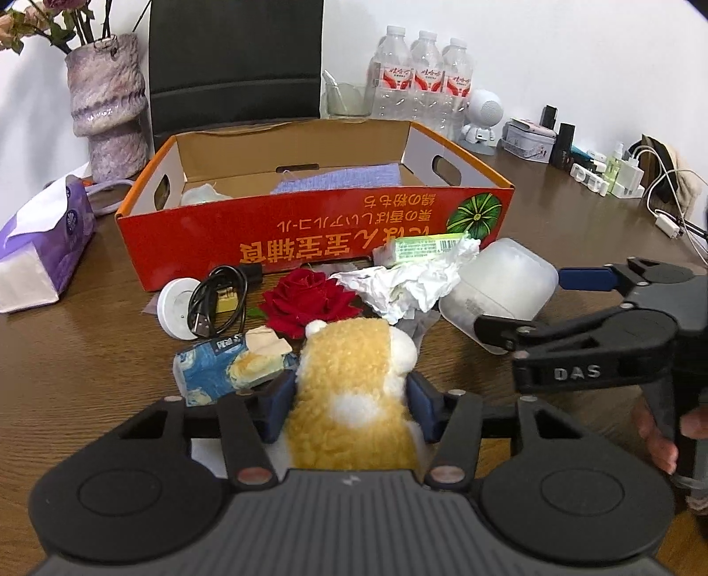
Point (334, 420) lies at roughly 12 cm from the camera.
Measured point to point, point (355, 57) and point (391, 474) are 63 cm apart.
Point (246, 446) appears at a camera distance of 7 cm.
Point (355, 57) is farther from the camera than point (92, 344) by 29 cm.
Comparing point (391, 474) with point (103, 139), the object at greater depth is point (103, 139).
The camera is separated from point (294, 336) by 19 cm.
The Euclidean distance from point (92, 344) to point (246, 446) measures 21 cm.
